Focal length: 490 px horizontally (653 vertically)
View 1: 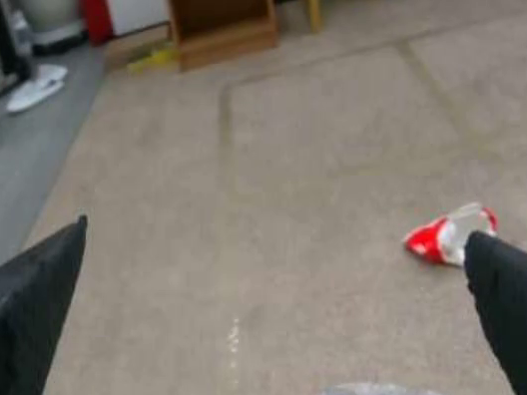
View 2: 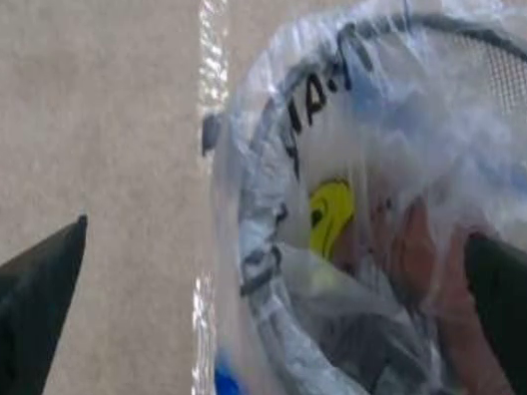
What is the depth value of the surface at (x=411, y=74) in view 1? 155.9 cm
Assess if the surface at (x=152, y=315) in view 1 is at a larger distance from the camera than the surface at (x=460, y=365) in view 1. yes
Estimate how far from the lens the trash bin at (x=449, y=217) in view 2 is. 39.4 cm
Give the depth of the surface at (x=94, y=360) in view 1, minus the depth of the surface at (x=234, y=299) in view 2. 64.2 cm
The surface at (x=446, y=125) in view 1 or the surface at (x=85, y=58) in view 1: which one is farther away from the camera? the surface at (x=85, y=58) in view 1
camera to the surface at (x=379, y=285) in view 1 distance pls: 91.5 cm
